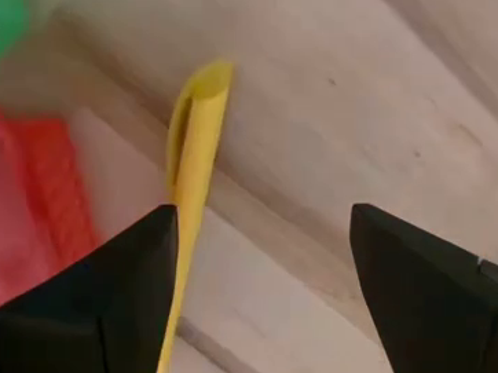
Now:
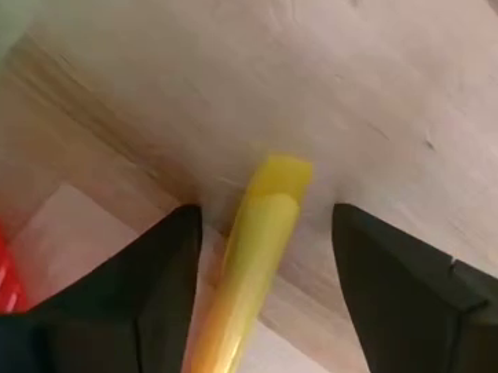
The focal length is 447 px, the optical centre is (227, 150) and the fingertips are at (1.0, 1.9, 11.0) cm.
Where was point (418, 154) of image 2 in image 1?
[325, 87]
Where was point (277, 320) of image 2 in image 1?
[231, 214]
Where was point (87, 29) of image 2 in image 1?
[101, 2]
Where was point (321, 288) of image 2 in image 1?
[268, 195]
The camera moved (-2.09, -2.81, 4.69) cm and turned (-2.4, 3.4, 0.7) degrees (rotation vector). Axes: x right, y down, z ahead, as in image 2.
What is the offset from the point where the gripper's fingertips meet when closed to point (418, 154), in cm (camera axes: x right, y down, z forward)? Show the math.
Same point in image 1: (325, 87)
Lens distortion: small
With the camera's turn undone = (325, 87) rotated by (2.4, -3.4, -0.7) degrees = (297, 68)
Shift in x = 297 − 418 = -121 px
Pixels from centre = 297 − 227 = 70 px
Depth = (focal length × move right − pixels from centre × move ahead) ÷ shift = (447 × (-2.09) − 70 × 4.69) ÷ (-121) = (-934.23 − 328.3) ÷ (-121) = -1262.53 ÷ (-121) = 10.4 cm
Right of the camera = (x − centre x) × depth ÷ focal length = (418 − 227) × 10.4 ÷ 447 = 4.4 cm
Down from the camera = (y − centre y) × depth ÷ focal length = (154 − 150) × 10.4 ÷ 447 = 0.1 cm
From the fingertips = (right, down, depth) − fingertips = (4.4, 0.1, 10.4) − (1.0, 1.9, 11.0) = (3.4, -1.8, -0.6) cm
Between the fingers? no
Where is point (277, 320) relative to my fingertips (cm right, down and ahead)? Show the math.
Same point in image 1: (231, 214)
Lens distortion: small
With the camera's turn undone = (231, 214) rotated by (2.4, -3.4, -0.7) degrees = (205, 195)
Shift in y = 195 − 320 = -125 px
Pixels from centre = 195 − 150 = 45 px
Depth = (focal length × move down − pixels from centre × move ahead) ÷ shift = (447 × (-2.81) − 45 × 4.69) ÷ (-125) = (-1256.07 − 211.05) ÷ (-125) = -1467.12 ÷ (-125) = 11.7 cm
Right of the camera = (x − centre x) × depth ÷ focal length = (277 − 227) × 11.7 ÷ 447 = 1.3 cm
Down from the camera = (y − centre y) × depth ÷ focal length = (320 − 150) × 11.7 ÷ 447 = 4.4 cm
From the fingertips = (right, down, depth) − fingertips = (1.3, 4.4, 11.7) − (1.0, 1.9, 11.0) = (0.3, 2.5, 0.7) cm
Between the fingers? no
